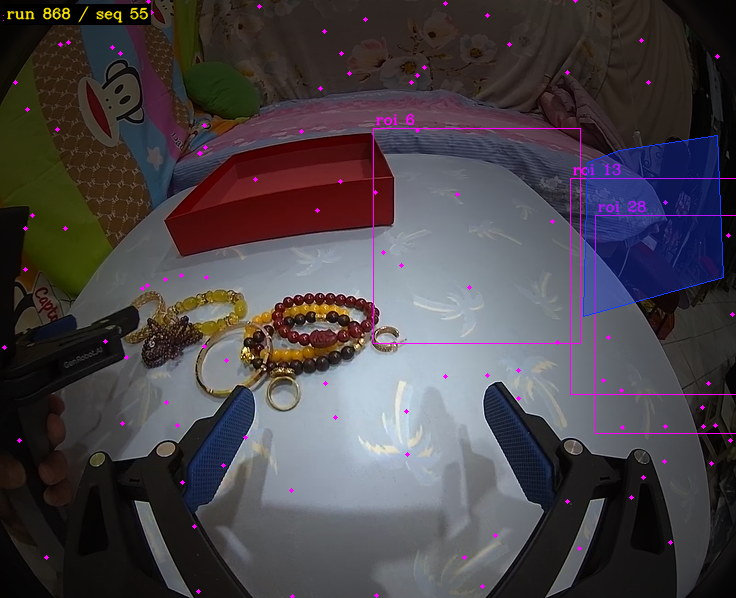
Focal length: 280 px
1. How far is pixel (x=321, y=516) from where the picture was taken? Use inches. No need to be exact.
4 in.
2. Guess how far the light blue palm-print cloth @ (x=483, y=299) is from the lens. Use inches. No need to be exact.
8 in.
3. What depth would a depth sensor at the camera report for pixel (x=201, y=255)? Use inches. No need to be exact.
10 in.
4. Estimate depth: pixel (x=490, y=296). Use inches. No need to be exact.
8 in.
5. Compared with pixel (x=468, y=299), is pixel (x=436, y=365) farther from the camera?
No.
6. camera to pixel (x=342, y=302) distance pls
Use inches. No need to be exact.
8 in.
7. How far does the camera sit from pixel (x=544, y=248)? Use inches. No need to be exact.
9 in.
